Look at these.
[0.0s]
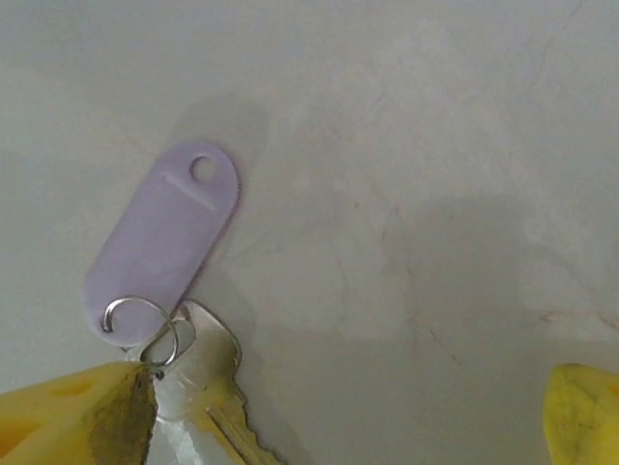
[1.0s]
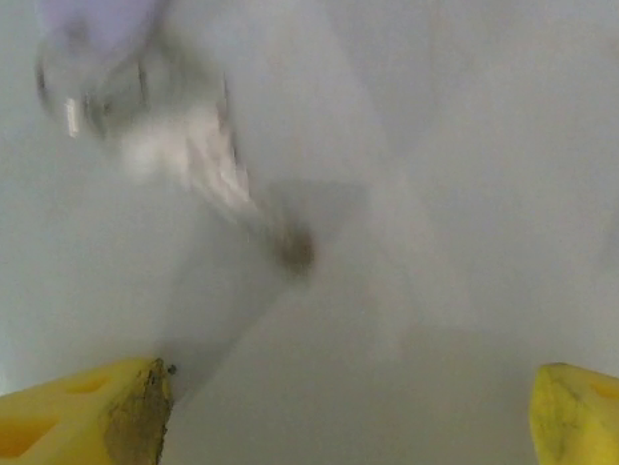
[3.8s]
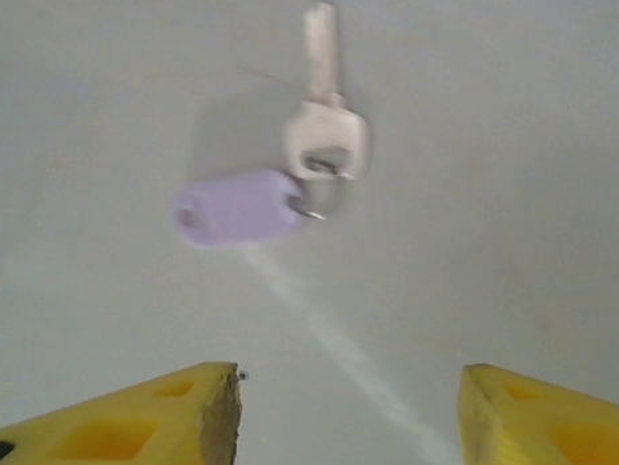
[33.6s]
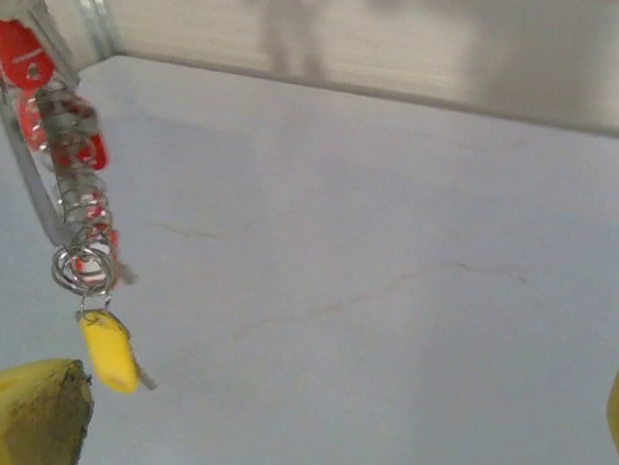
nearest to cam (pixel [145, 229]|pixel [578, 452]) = pixel [578, 452]
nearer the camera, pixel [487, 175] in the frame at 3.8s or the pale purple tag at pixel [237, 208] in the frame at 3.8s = pixel [487, 175] in the frame at 3.8s
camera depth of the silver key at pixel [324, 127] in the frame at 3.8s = 6.2 inches
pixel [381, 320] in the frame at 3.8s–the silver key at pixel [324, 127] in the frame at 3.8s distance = 2.4 inches
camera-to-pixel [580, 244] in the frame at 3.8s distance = 5.1 inches
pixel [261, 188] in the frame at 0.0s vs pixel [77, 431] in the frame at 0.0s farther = pixel [261, 188] in the frame at 0.0s
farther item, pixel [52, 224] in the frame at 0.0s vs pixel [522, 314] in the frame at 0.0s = pixel [52, 224] in the frame at 0.0s
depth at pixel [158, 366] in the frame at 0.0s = 4.7 inches
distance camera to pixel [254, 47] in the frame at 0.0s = 4.6 inches
